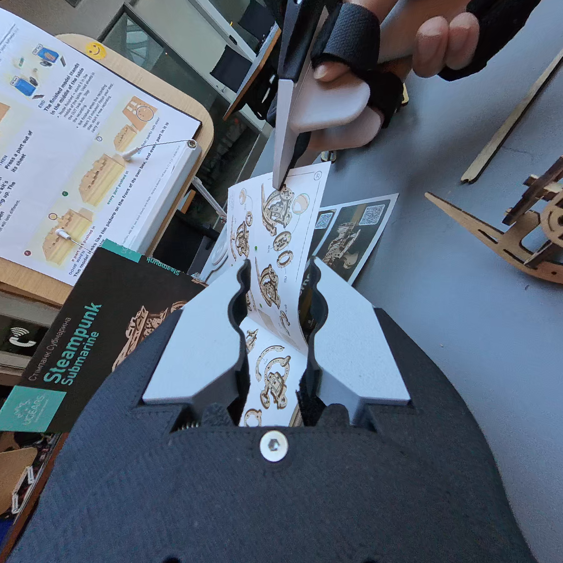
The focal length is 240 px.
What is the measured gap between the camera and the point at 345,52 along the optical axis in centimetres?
12.6

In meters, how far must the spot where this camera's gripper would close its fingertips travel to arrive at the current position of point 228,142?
5.41

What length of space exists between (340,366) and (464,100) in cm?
23.3

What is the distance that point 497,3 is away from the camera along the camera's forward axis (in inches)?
4.35

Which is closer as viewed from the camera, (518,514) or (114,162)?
(518,514)

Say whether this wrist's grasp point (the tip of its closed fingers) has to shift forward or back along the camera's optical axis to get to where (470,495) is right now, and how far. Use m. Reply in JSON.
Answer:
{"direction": "back", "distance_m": 0.107}

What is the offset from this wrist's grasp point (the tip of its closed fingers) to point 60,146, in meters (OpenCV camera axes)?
(-0.285, -0.160, 0.153)

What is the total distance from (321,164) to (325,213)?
0.362ft

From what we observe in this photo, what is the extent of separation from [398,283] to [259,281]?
10.2 cm

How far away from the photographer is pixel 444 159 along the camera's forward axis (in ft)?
0.57

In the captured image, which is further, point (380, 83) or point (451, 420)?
point (380, 83)

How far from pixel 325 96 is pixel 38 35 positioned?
425mm

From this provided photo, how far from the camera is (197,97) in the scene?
3.94m

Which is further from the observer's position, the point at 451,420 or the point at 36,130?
the point at 36,130

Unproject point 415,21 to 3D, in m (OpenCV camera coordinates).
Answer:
(0.072, -0.139, 0.126)

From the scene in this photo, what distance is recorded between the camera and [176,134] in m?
0.34

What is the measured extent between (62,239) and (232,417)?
307 millimetres

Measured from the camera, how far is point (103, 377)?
25.8 centimetres

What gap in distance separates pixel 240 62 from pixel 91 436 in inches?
134.84

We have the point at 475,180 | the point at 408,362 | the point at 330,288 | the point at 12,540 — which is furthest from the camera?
the point at 12,540

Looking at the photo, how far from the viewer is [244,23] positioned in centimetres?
285.3

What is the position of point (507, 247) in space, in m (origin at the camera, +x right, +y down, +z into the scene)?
(0.103, -0.015, 0.108)

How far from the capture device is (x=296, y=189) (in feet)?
0.54

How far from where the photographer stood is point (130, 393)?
64 millimetres

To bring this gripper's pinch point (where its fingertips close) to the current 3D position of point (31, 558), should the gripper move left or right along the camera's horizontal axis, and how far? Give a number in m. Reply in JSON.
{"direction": "left", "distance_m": 0.042}

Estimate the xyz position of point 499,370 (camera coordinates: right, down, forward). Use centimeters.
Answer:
(9.6, 3.9, 10.5)

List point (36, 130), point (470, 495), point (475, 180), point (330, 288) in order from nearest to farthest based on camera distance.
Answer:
point (470, 495), point (330, 288), point (475, 180), point (36, 130)
